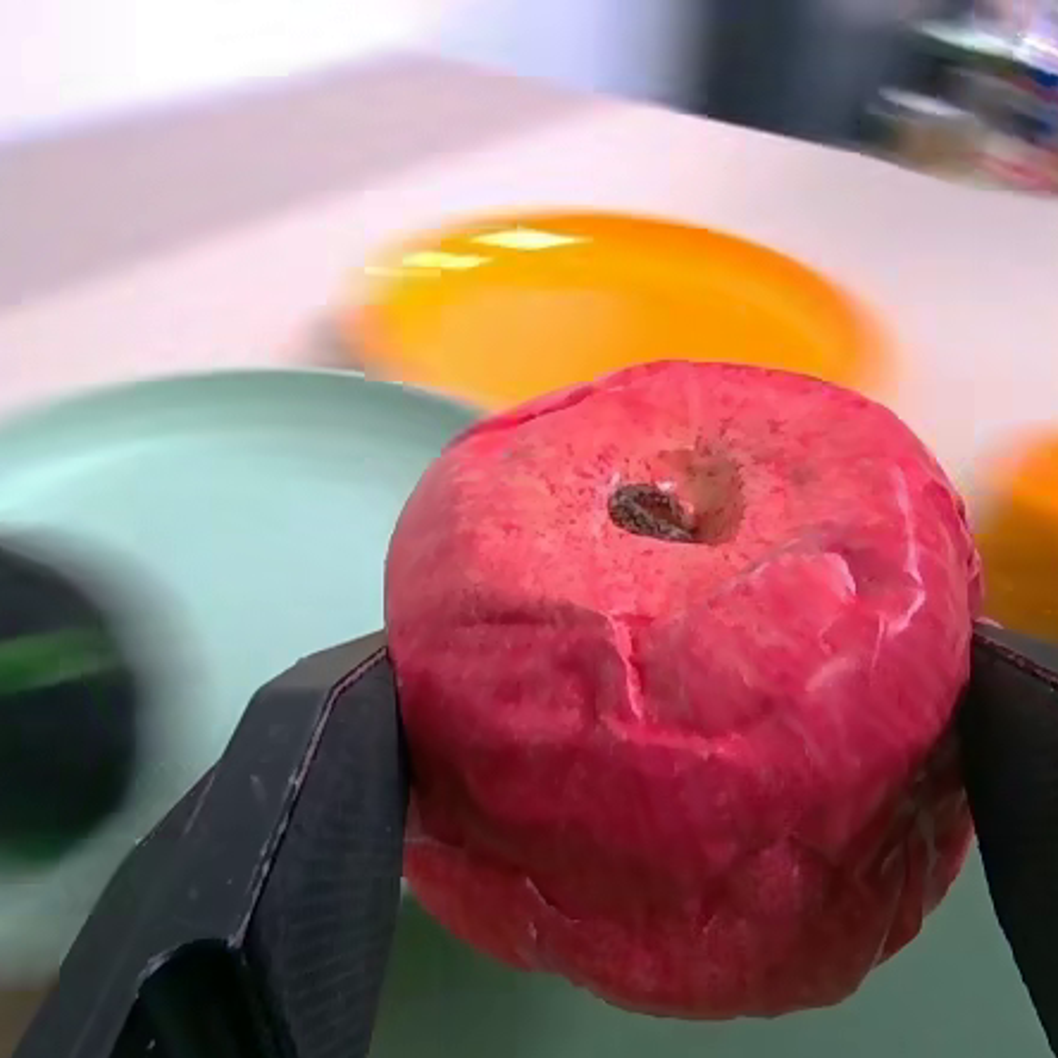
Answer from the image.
the apple distance from lens (cm):
9
the green plate at (x=272, y=446) observed depth (cm):
29
width (the apple) (cm):
5
real distance the green plate at (x=272, y=446) to the apple at (x=685, y=582) (cm):
23
